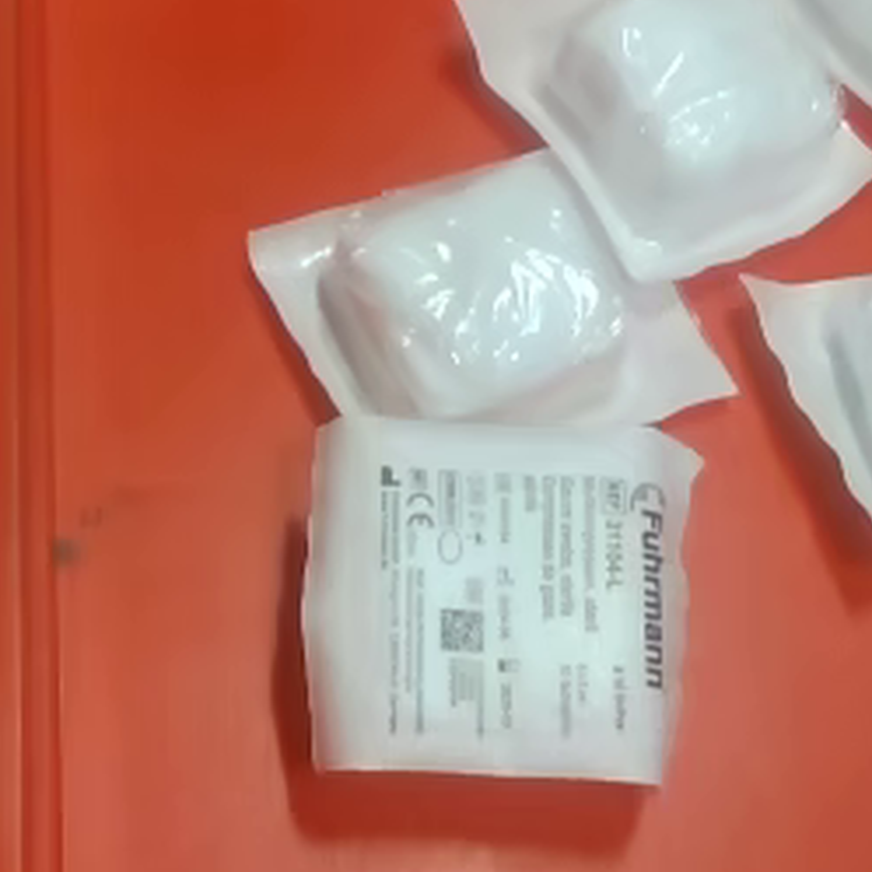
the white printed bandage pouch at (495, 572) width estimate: 2.9in.
